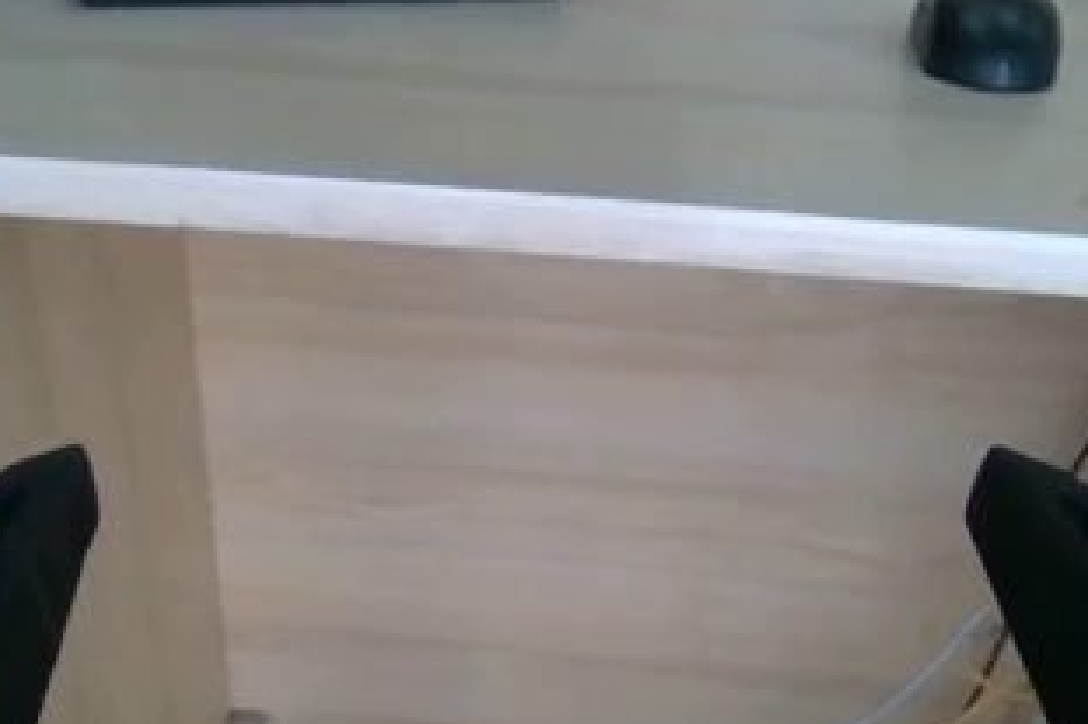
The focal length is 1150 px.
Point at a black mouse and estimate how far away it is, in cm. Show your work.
Pixel: (984, 22)
Edge pixels: (911, 36), (1058, 36)
Span in the image = 1058 − 911 = 147 px
Real span ≈ 5.3 cm
Distance = focal length × real span / span in the image = 1150 × 5.3 / 147 = 41.5 cm
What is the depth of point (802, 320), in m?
0.816
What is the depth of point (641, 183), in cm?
34.1
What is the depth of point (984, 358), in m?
0.817
